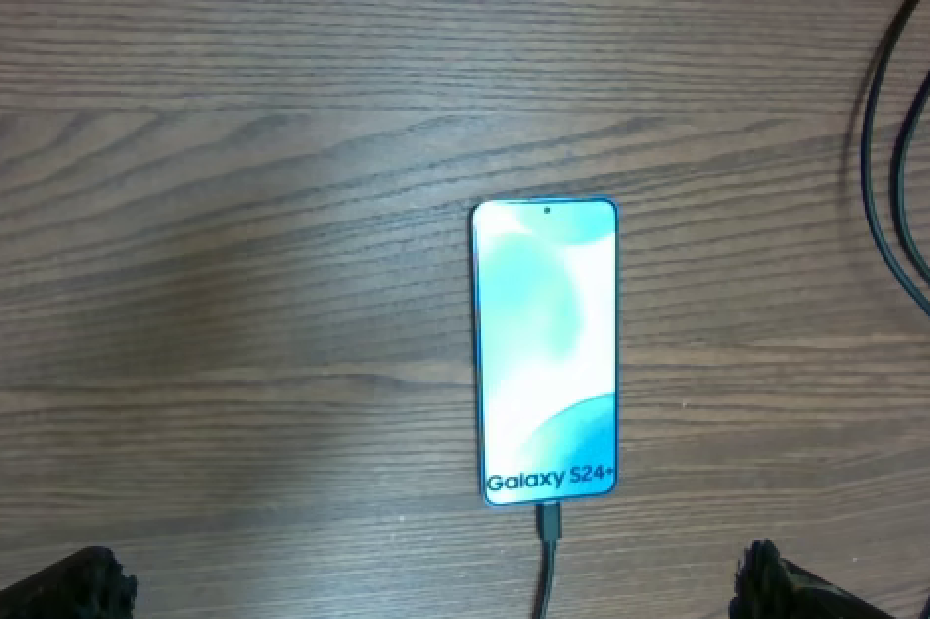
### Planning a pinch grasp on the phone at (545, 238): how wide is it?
approximately 7.5 centimeters

